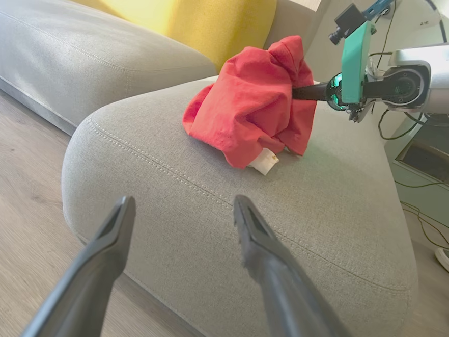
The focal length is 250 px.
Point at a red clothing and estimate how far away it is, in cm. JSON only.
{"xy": [245, 118], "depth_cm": 29.1}
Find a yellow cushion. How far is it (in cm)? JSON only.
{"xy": [218, 24], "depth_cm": 95.3}
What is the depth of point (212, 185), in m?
0.313
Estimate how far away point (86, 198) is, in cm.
39.8
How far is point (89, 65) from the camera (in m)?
0.659
